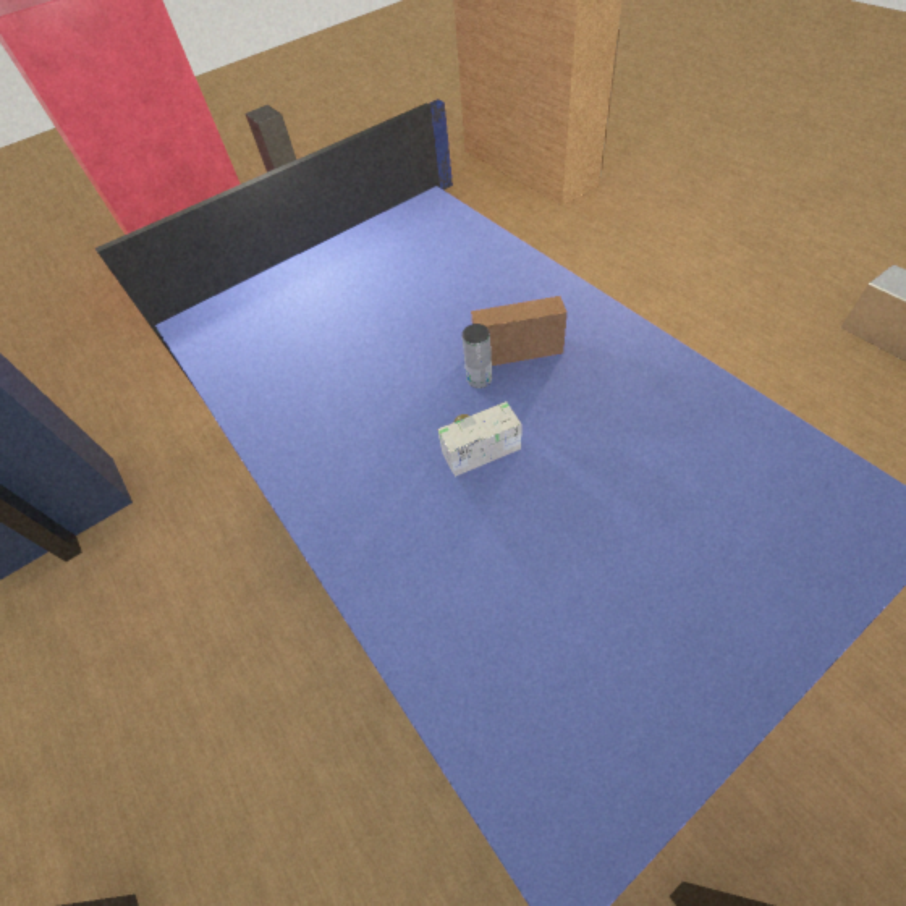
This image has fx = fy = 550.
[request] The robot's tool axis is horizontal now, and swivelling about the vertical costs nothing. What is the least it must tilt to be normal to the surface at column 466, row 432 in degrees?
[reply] 90
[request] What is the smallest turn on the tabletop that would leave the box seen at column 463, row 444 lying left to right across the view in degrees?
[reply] 23
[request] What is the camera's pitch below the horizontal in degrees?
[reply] 55
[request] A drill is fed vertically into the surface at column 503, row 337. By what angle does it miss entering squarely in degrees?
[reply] 90
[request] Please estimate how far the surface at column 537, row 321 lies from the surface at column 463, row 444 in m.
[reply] 0.310
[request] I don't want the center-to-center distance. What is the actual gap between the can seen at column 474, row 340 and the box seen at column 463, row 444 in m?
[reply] 0.111
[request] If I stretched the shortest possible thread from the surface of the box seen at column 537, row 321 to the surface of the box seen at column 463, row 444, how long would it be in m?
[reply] 0.166
